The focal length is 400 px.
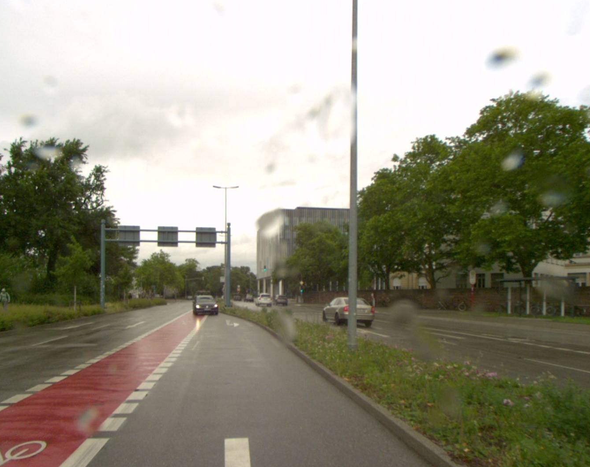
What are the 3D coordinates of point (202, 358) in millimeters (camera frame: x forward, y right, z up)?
(9941, -2441, -3245)

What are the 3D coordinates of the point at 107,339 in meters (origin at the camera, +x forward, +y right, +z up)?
(14.37, -7.33, -4.06)

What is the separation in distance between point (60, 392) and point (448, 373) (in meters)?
6.60

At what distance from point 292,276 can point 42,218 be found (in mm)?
45483

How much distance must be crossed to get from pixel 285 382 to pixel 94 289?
4392 centimetres

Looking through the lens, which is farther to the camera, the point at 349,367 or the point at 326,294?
the point at 326,294

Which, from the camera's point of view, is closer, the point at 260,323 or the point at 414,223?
the point at 260,323

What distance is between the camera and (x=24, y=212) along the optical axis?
3798 centimetres

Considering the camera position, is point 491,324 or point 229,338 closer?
point 229,338

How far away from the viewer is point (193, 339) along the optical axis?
1434 centimetres

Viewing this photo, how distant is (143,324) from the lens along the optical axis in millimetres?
21683

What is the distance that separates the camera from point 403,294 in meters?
48.9

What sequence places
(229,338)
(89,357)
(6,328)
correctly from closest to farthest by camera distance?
1. (89,357)
2. (229,338)
3. (6,328)

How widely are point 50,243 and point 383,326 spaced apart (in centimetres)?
3355

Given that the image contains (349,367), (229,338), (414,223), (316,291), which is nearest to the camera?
(349,367)

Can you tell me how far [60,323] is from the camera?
68.1ft

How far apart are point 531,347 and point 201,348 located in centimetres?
1112

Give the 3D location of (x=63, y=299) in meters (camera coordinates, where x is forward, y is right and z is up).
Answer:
(35.84, -22.59, -6.26)

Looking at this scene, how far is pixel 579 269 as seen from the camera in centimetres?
5943

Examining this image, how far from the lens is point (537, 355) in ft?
39.5

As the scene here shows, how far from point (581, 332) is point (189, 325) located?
17.9 meters

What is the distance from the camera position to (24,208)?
37.7m

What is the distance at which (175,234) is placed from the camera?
34.2m
